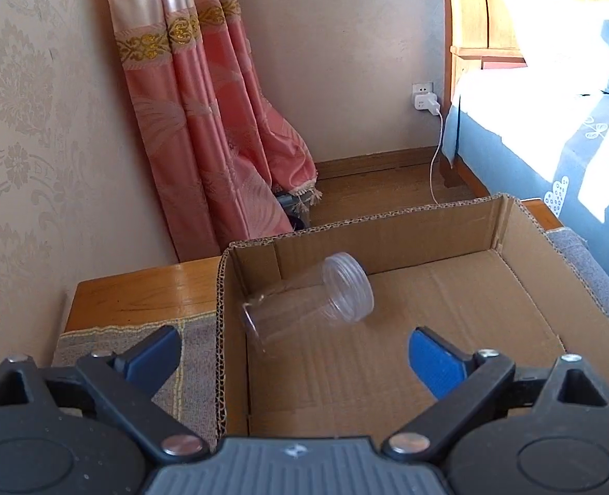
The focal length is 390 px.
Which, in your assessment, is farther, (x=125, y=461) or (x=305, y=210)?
(x=305, y=210)

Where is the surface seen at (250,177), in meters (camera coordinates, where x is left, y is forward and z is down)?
(0.141, 0.999, -0.183)

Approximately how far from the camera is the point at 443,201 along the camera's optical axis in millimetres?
1285

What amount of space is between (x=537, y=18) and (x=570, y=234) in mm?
1071

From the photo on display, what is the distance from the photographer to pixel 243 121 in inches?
36.47

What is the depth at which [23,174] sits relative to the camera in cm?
32.6

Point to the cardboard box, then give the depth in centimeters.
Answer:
(497, 223), 32.6 centimeters

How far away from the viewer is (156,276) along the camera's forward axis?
0.385m

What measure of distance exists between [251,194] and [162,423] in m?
0.945

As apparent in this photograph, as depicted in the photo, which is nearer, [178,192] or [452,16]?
[178,192]

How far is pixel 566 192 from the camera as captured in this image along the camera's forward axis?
726 millimetres

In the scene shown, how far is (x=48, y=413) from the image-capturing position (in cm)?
5.9

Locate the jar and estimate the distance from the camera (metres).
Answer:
[308,301], 0.316 metres

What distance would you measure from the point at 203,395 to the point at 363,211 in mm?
1091

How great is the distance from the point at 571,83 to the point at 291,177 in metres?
0.992

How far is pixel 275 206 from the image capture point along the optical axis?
1053mm

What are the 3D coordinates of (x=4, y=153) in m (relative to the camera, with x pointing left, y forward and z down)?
(0.300, 0.293, -0.092)

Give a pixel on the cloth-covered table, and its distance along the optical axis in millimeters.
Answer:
[191, 338], 319 millimeters

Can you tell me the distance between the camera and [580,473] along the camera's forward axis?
43 millimetres

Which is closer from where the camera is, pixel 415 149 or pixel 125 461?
pixel 125 461
